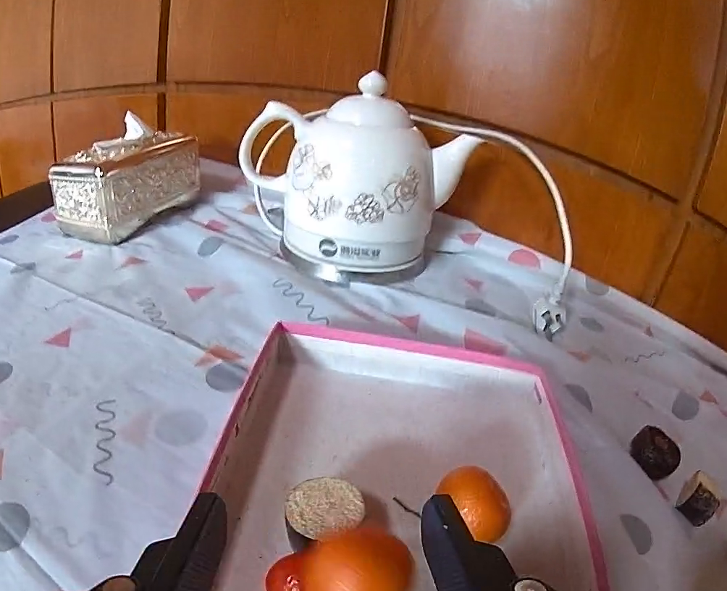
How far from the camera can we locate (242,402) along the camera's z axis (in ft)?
0.728

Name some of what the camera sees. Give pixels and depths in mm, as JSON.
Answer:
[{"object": "white kettle", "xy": [355, 185], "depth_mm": 382}, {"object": "mandarin", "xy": [473, 503], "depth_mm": 178}, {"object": "pink-rimmed tray", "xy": [489, 429], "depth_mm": 270}, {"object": "small red tomato", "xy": [286, 584], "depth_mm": 141}, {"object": "tissue box", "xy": [123, 185], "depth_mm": 434}]

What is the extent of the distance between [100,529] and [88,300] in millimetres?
240

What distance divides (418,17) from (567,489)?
510 millimetres

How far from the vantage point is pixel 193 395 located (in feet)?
0.858

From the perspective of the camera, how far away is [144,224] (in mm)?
504

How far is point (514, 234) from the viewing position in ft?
1.709

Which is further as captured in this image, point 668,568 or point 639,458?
point 639,458

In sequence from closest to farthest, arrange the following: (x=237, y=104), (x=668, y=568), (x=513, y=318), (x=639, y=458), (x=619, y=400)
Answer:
(x=668, y=568) → (x=639, y=458) → (x=619, y=400) → (x=513, y=318) → (x=237, y=104)

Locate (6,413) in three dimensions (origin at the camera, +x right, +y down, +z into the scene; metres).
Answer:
(-0.232, 0.065, 0.213)

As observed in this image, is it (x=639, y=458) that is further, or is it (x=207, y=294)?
(x=207, y=294)

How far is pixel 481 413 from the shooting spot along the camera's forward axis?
0.281 meters

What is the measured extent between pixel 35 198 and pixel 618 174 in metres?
0.839

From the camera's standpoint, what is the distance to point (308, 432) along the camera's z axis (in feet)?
0.802

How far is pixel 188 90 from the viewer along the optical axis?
62.5cm

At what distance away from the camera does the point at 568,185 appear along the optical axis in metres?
0.472

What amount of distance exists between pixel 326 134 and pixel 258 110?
0.271 meters

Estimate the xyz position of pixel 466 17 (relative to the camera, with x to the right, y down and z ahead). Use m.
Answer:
(0.125, -0.332, 0.438)
